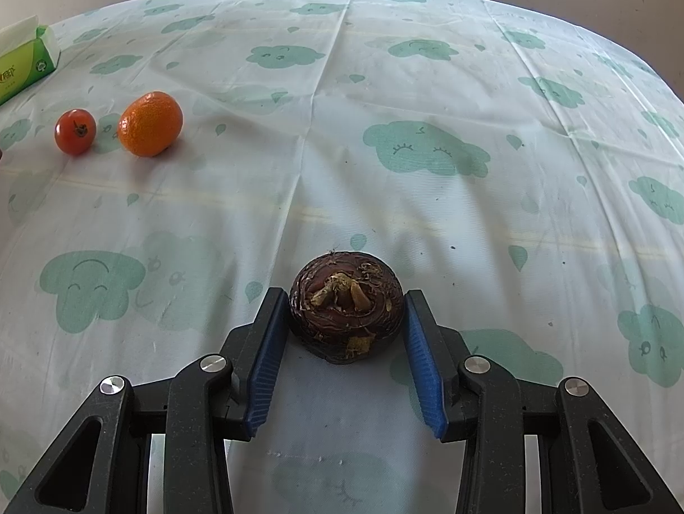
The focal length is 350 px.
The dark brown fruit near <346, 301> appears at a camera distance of 0.106 metres.
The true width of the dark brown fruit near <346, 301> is 0.037 metres.
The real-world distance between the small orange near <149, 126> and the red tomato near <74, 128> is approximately 0.070 metres.
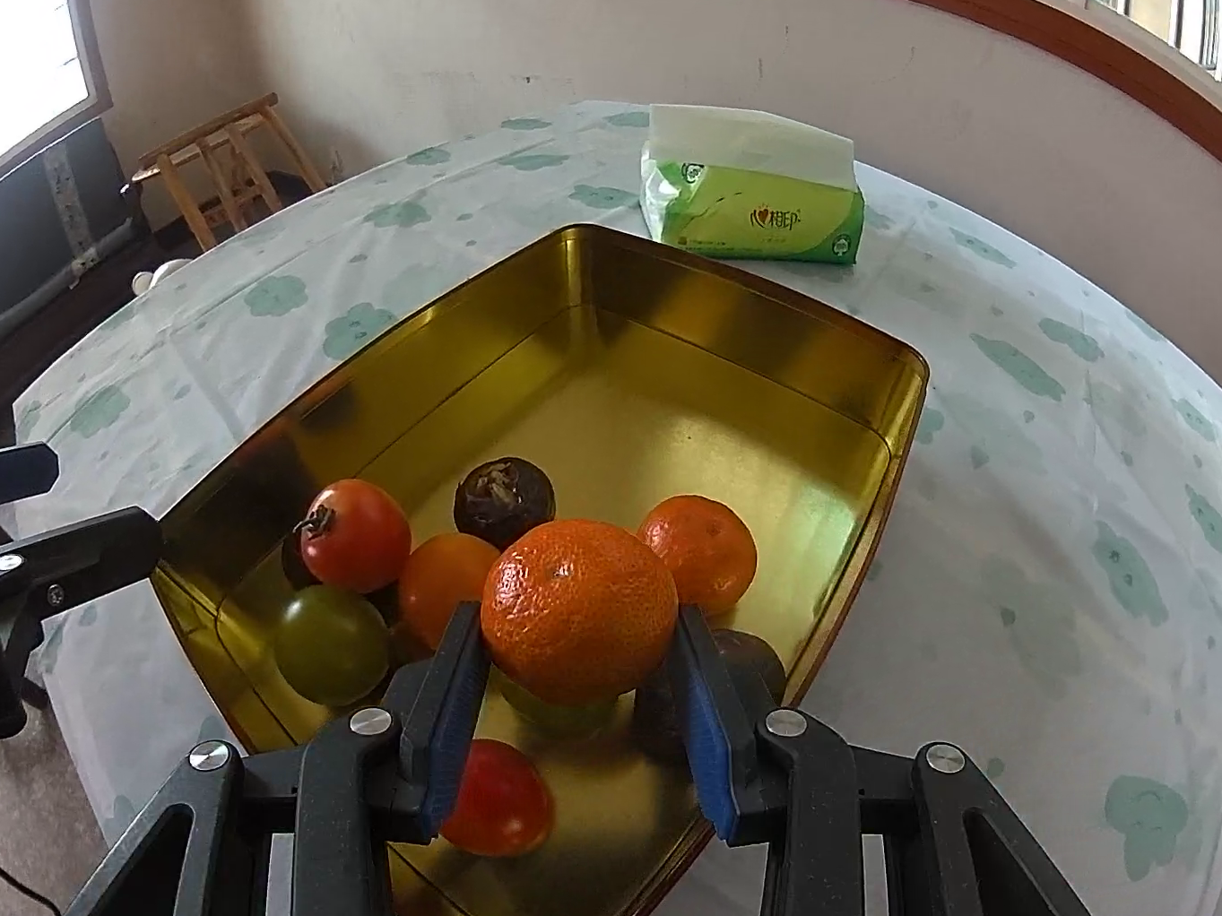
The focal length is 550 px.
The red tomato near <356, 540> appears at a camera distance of 0.141 metres.
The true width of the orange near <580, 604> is 0.038 metres.
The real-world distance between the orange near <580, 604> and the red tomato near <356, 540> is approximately 0.074 metres.
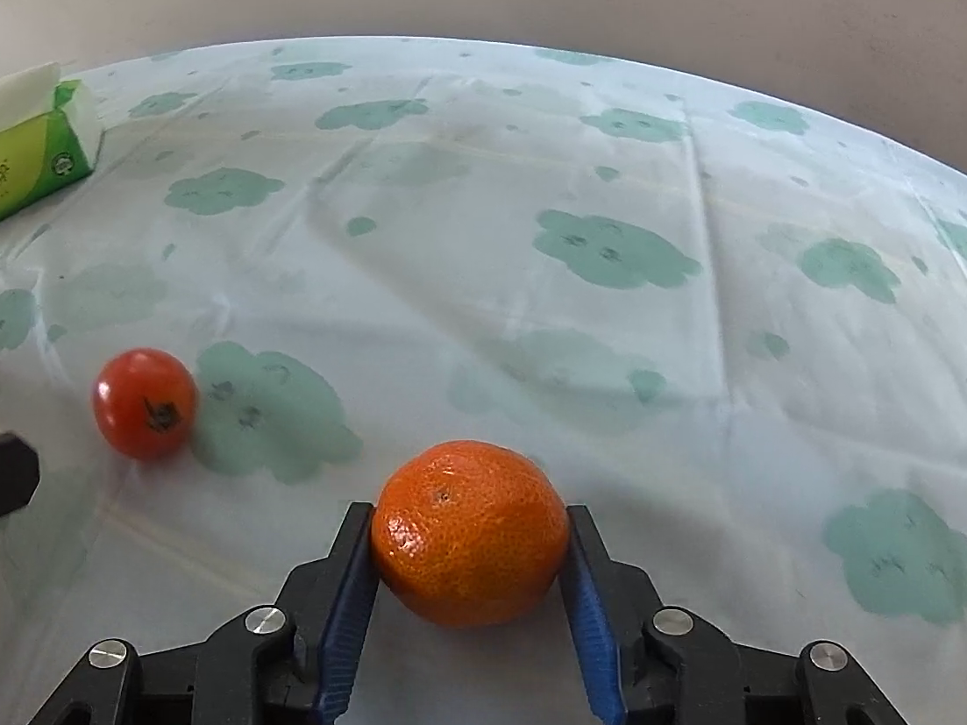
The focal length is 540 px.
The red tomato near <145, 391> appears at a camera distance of 0.127 metres.
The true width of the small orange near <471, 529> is 0.038 metres.
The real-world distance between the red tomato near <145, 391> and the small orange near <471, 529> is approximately 0.095 metres.
